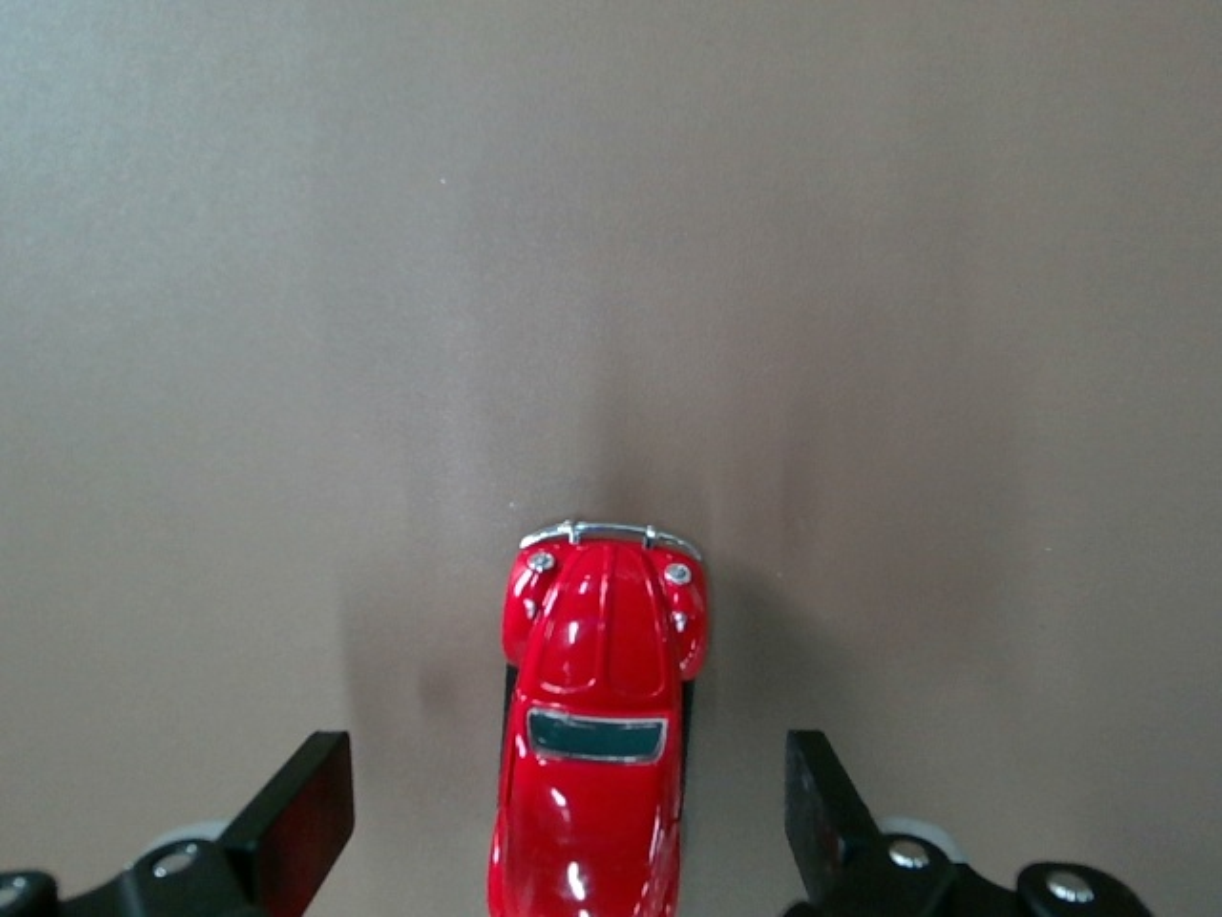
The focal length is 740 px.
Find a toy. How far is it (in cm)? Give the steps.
Position in the image: (592, 765)
Endpoints: (505, 716), (685, 727)
Size in the image = √((685 - 505)² + (727 - 716)²) = 180 px
Physical size ≈ 3.5 cm
Depth = focal length × physical size / size in the image = 740 × 3.5 / 180 = 14.4 cm
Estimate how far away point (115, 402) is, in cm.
17.4
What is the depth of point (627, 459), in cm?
17.4
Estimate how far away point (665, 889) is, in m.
0.144
